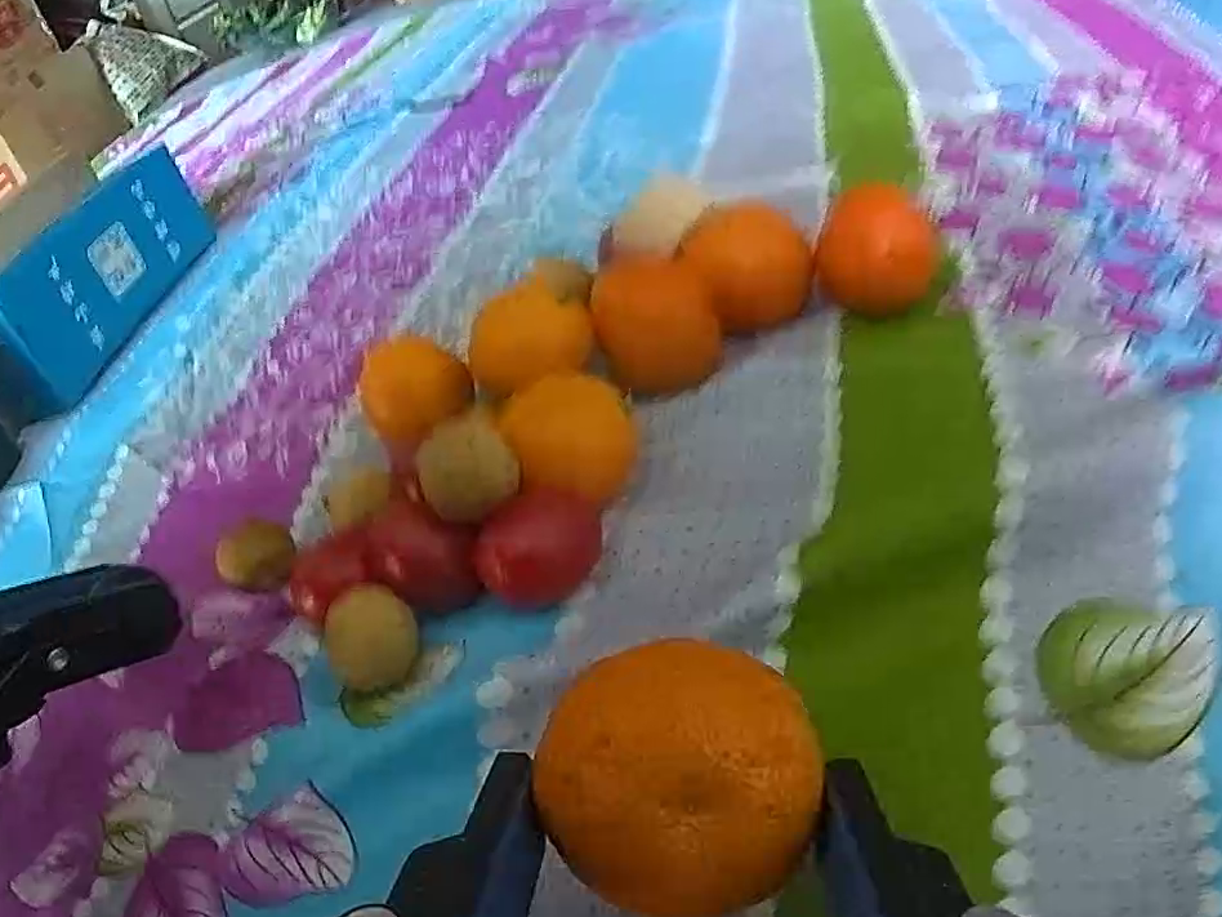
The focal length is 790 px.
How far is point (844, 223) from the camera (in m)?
0.222
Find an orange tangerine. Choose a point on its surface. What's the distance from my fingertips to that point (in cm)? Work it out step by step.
Where the fingertips would meet: pixel (685, 794), depth ≈ 12.9 cm
Orange tangerine: pixel (678, 779), depth ≈ 10.1 cm
Forward = object depth - fingertip depth = 10.1 - 12.9 = -2.8 cm
Right of the fingertips ≈ -0.1 cm
Down from the fingertips ≈ -1.0 cm
Total distance = √(forward² + right² + down²) = √((-2.8)² + (-0.1)² + (-1.0)²) = 3.0 cm
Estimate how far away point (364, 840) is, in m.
0.158
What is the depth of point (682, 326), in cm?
21.4
